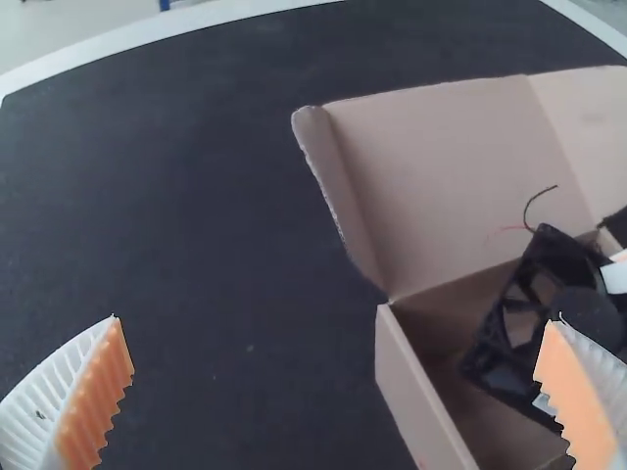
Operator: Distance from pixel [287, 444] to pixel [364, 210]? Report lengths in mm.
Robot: about 160 mm
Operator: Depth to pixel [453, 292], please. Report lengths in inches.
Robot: about 12.6 in
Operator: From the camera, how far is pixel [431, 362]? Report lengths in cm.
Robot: about 37.3 cm
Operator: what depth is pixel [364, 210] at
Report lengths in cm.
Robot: about 31.5 cm
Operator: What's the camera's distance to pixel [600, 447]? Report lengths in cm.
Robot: about 8.7 cm
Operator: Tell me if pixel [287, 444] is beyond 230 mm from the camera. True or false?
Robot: true
